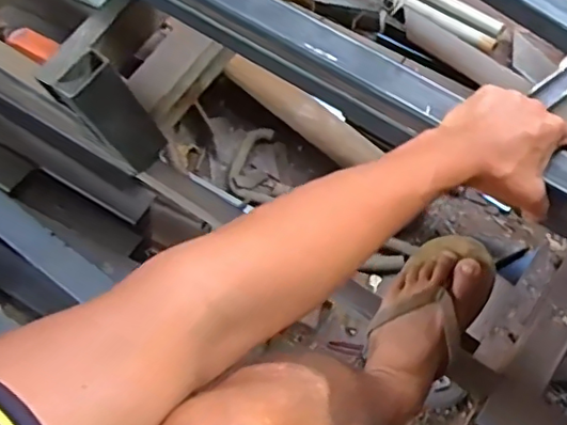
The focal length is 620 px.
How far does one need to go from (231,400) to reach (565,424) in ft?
1.699

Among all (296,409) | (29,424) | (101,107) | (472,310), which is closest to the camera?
(29,424)

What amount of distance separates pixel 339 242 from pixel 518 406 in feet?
1.416

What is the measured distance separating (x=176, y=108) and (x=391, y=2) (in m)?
0.468

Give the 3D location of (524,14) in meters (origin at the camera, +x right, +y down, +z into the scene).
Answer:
(0.380, -0.311, 0.937)

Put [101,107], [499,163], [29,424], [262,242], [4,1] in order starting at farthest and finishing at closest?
[4,1]
[101,107]
[499,163]
[262,242]
[29,424]

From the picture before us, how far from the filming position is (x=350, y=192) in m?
0.404

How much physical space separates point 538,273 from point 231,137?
0.608 meters

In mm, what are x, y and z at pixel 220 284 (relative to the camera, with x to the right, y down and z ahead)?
(-31, 38, 327)

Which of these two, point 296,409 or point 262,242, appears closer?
point 296,409

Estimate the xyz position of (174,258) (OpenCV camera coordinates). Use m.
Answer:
(-0.054, 0.025, 0.333)

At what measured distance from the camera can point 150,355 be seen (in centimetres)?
30.3

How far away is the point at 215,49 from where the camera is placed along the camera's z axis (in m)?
0.923

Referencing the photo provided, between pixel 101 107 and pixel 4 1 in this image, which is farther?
pixel 4 1

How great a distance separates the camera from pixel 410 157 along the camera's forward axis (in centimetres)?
44.6

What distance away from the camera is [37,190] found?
1125mm

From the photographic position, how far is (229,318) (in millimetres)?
329

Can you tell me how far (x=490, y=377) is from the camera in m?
0.687

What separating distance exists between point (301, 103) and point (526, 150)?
0.610 metres

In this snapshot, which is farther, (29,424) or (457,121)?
(457,121)

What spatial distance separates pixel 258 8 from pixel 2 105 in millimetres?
702

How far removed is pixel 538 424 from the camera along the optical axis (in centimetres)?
67.2

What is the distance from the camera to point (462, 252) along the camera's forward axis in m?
0.668
